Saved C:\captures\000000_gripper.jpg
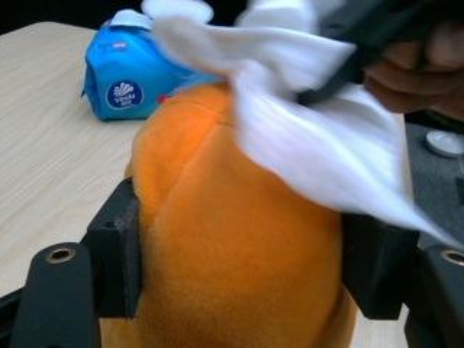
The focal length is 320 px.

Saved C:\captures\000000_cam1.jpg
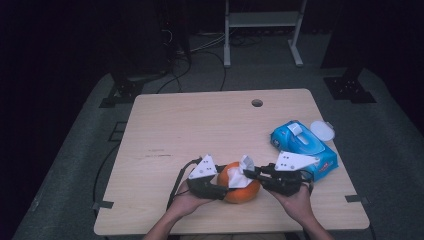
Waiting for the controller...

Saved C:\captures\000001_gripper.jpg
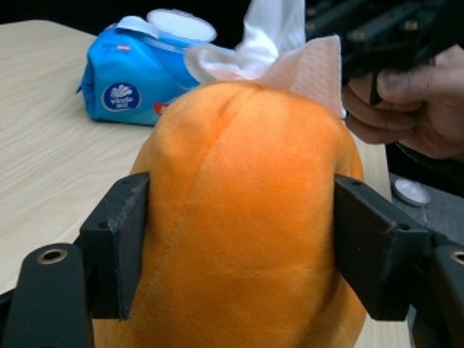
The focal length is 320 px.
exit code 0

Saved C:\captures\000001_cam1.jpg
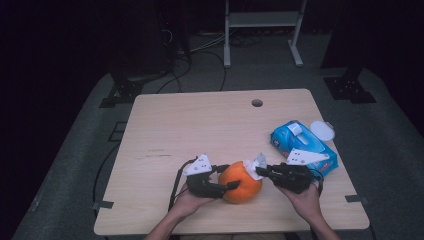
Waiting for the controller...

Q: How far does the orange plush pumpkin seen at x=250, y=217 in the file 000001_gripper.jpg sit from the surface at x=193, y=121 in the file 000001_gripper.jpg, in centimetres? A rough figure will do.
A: roughly 3 cm
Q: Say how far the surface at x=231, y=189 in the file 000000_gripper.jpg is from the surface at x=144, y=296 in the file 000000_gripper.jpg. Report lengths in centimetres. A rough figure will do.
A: roughly 4 cm
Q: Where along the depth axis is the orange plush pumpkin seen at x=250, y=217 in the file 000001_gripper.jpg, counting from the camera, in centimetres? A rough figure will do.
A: roughly 8 cm
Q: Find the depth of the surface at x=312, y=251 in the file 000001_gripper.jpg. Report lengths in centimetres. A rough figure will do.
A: roughly 8 cm
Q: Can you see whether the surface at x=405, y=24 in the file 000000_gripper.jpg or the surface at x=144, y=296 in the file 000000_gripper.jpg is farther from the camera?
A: the surface at x=405, y=24 in the file 000000_gripper.jpg
